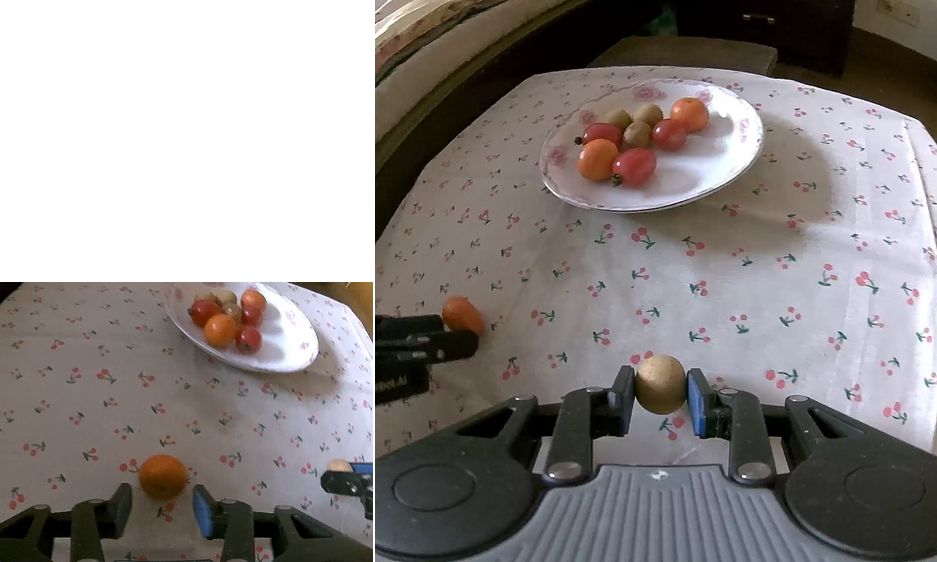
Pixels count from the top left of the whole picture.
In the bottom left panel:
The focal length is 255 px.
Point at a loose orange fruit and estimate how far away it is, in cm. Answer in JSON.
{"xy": [163, 476], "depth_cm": 15.4}
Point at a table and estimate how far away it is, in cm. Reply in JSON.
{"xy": [63, 406], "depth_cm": 20.6}
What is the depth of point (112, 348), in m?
0.241
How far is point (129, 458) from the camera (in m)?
0.195
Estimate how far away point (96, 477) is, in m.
0.184
